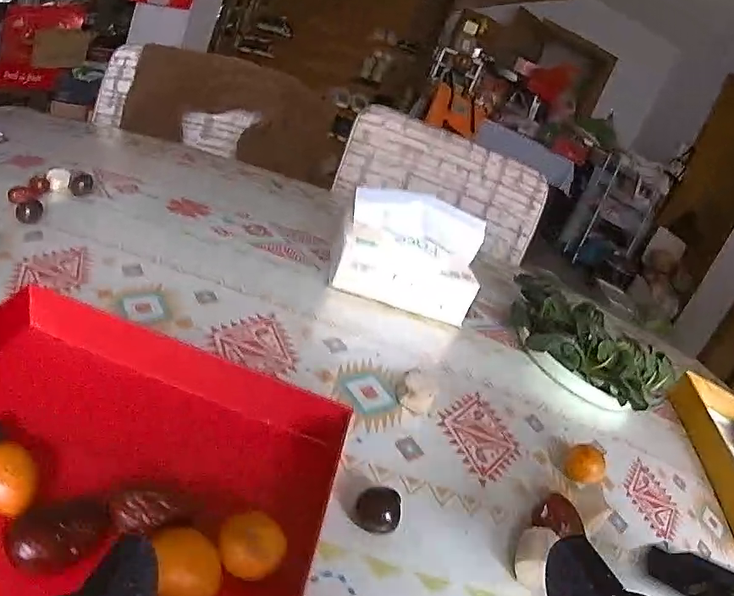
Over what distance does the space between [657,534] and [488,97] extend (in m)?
2.766

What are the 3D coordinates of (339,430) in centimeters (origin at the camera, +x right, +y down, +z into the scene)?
(-1.6, 7.6, 29.4)

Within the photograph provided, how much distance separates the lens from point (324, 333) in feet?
1.366

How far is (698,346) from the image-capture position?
8.315 ft

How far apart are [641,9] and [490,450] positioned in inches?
189.78

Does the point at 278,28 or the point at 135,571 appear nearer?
the point at 135,571

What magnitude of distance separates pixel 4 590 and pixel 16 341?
172 mm

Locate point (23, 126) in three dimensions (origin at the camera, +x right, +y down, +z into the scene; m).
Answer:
(-0.509, -0.286, 0.638)

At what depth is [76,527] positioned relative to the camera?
17.6 cm

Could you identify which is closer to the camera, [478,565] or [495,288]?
[478,565]

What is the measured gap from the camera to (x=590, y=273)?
3576 millimetres

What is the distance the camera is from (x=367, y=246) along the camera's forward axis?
462mm

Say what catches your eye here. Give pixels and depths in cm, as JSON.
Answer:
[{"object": "red date", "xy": [560, 514], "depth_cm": 28.7}, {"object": "white tissue box", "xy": [411, 251], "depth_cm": 47.5}, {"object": "red tray", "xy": [220, 408], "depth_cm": 29.8}, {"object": "gold box", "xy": [724, 467], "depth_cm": 43.0}]

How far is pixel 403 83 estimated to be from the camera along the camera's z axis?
3108 mm

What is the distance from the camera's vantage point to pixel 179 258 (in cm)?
43.9

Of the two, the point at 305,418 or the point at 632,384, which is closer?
the point at 305,418

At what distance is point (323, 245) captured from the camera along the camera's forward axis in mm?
564

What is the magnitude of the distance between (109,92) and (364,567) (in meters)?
0.963
